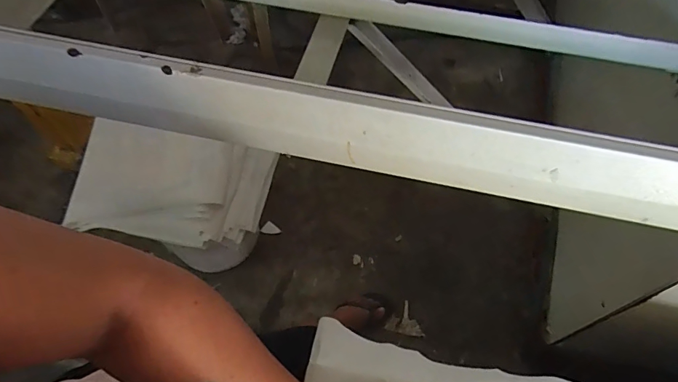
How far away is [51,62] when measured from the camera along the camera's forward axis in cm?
55.6

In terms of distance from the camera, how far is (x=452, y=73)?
5.670 feet

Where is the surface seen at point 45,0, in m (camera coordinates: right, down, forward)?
(-0.470, -0.304, 0.739)

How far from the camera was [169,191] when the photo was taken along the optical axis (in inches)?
35.48

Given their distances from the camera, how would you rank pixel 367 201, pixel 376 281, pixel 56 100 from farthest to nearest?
pixel 367 201
pixel 376 281
pixel 56 100

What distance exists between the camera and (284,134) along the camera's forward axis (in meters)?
0.542

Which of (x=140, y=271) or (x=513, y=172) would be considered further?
(x=513, y=172)

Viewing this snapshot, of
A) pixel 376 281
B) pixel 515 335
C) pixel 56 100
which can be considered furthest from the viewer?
pixel 376 281

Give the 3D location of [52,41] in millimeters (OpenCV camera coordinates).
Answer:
(-345, -179, 551)

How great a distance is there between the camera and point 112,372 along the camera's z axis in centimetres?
31.3

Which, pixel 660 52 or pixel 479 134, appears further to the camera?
pixel 660 52

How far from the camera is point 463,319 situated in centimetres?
113.4

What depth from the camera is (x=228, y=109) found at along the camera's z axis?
526 millimetres

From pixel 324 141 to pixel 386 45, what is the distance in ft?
1.077

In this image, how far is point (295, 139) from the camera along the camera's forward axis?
1.789 ft

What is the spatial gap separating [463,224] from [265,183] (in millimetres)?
615

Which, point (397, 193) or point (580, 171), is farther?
point (397, 193)

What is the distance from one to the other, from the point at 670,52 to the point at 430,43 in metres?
1.093

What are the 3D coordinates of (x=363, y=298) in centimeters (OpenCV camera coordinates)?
(7.0, 30.1, 116.0)

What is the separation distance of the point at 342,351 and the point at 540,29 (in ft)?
1.791

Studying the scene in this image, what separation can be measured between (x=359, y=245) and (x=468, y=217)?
0.347 m

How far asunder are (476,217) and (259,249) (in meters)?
0.662

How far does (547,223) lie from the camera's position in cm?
114.9
